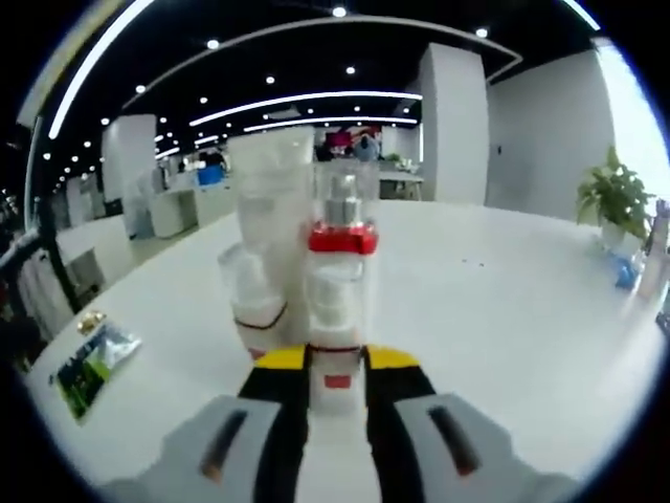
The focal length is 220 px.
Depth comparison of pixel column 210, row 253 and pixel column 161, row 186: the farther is pixel column 161, row 186.
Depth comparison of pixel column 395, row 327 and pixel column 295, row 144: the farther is pixel column 395, row 327.
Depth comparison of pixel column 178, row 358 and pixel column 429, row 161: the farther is pixel column 429, row 161.
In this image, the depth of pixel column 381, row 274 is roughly 33.6 cm.
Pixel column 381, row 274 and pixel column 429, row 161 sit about 252.9 cm from each other.
